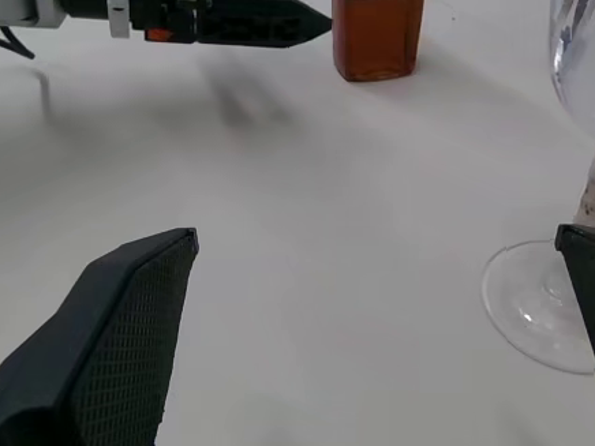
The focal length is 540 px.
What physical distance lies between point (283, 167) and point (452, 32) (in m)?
0.220

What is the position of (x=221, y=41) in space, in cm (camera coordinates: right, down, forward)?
(-4.3, -10.2, 30.0)

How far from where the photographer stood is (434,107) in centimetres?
34.4

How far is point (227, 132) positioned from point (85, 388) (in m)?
0.275

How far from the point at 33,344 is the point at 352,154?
25.5 centimetres

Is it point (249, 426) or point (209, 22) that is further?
point (209, 22)

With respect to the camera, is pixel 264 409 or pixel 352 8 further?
pixel 352 8

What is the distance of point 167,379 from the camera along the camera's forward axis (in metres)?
0.089

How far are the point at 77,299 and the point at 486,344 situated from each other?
177 mm

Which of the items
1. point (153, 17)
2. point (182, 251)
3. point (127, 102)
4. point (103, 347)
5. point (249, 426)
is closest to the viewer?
point (103, 347)

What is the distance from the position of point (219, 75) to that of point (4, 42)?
16.3cm

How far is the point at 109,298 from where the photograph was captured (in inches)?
2.86

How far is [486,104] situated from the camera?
345mm

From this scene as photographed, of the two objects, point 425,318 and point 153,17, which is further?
point 153,17

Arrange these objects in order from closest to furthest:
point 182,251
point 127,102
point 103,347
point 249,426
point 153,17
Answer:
point 103,347 < point 182,251 < point 249,426 < point 153,17 < point 127,102

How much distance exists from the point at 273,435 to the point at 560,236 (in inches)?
4.95

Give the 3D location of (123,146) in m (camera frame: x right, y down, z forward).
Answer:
(-0.102, -0.045, 0.319)

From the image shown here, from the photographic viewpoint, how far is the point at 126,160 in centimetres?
31.0

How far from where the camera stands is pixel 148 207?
279 mm

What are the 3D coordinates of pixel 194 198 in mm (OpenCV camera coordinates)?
(-53, -13, 283)

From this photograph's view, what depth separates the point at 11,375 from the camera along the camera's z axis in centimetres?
6.3

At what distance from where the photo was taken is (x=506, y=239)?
0.830ft

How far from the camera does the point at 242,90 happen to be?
14.31 inches
